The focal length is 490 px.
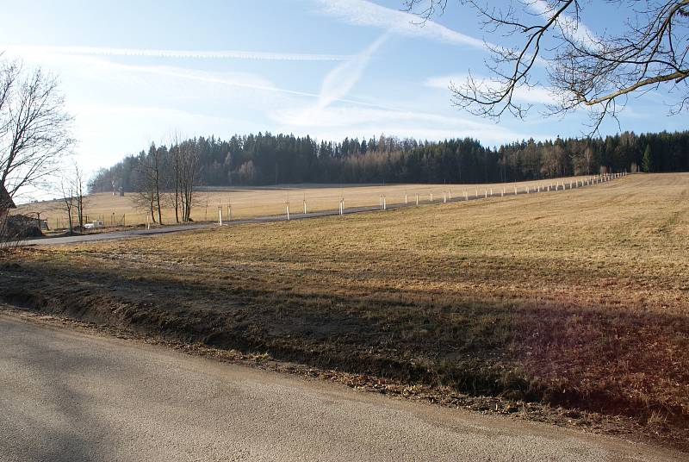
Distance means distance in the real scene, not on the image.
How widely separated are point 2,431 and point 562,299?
28.3 ft

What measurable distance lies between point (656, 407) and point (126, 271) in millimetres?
12306

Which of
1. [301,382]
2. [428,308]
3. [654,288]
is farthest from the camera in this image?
[654,288]

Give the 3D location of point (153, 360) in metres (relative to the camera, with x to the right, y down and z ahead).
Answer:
(-2.43, 1.65, 6.18)

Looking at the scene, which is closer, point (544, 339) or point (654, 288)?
point (544, 339)

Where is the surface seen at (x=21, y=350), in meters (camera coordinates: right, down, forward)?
(-4.44, 1.64, 6.68)

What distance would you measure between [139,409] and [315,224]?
29765 mm

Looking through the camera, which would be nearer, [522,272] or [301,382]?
[301,382]

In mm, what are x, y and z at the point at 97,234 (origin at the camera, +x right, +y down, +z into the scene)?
(-16437, 258, 32312)

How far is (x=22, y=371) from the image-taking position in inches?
230

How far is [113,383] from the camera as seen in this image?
5414mm

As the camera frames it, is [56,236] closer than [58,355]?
No

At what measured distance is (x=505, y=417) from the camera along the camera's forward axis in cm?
461

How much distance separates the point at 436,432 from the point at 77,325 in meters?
6.60

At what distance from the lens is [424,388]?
17.7ft

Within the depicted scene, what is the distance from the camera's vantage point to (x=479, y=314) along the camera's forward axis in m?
7.66

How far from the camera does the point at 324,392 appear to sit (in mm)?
5172

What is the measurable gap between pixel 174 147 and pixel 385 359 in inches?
1996

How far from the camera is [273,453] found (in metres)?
3.91

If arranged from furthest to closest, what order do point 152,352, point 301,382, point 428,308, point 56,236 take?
point 56,236 → point 428,308 → point 152,352 → point 301,382

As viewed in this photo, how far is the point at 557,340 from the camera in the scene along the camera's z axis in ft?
20.6

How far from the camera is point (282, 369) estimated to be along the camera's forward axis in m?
5.94

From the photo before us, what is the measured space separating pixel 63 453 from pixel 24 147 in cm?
2228
